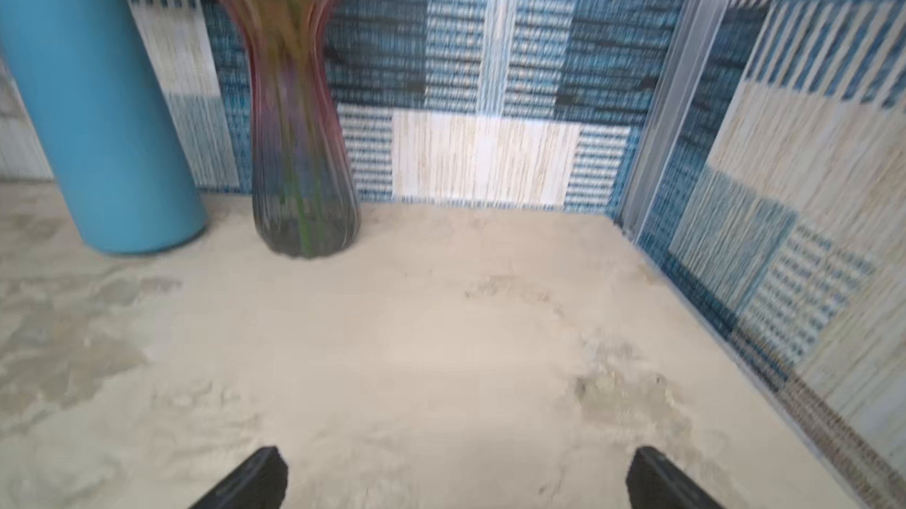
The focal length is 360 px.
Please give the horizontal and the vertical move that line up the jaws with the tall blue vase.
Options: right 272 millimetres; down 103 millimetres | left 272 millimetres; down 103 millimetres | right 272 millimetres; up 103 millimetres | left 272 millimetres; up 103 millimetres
left 272 millimetres; up 103 millimetres
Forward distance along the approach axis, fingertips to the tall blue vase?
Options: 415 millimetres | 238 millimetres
238 millimetres
